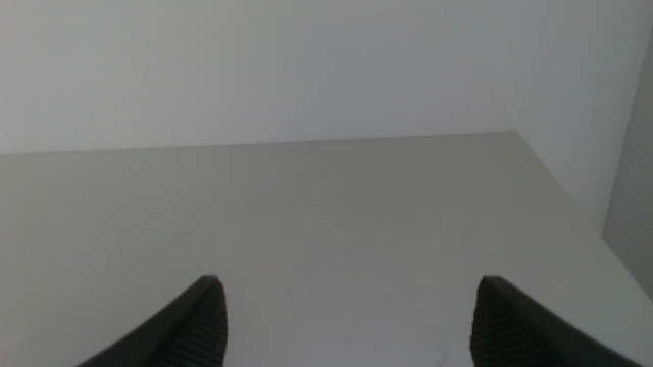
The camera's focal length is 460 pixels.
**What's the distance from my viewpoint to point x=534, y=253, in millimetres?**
about 398 millimetres

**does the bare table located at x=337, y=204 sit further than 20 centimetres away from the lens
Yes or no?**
yes

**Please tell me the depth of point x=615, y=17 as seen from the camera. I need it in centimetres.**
about 55.1 centimetres

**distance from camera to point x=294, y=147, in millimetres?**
about 659 millimetres

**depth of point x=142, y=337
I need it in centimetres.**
about 8.5 centimetres

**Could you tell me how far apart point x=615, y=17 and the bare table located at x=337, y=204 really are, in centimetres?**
about 40.5 centimetres

